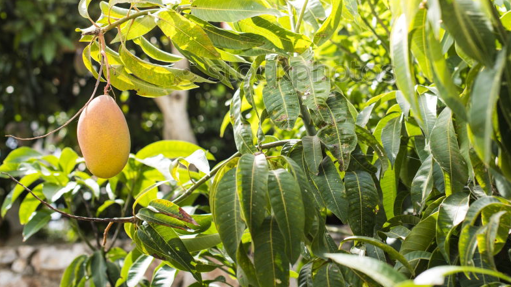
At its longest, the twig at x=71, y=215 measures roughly 0.196m.
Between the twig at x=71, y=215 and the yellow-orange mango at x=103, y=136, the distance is 0.151m.
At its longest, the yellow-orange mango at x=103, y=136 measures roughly 0.113m.
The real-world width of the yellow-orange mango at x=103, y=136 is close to 0.071m.
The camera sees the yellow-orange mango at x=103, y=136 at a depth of 1.096m.
